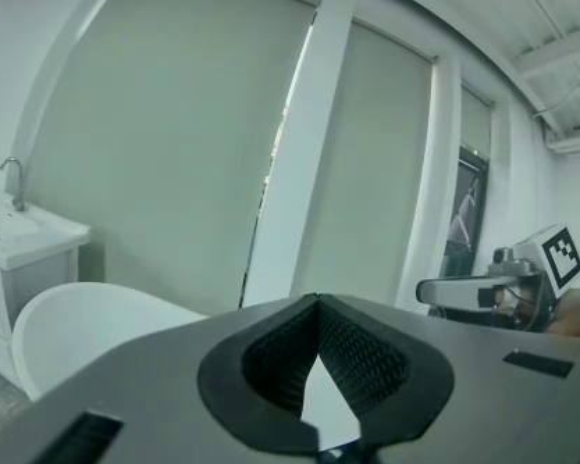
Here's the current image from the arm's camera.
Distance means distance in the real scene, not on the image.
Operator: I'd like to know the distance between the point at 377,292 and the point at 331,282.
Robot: 0.37 m
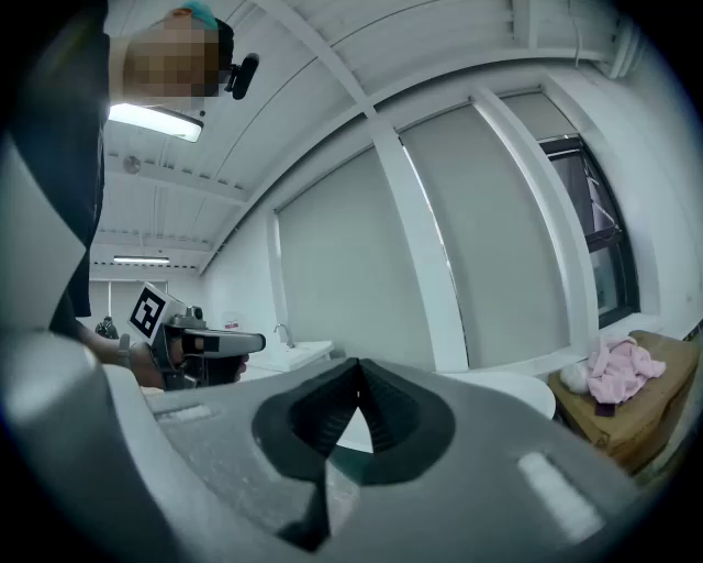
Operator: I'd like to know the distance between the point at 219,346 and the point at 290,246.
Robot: 2.00 m
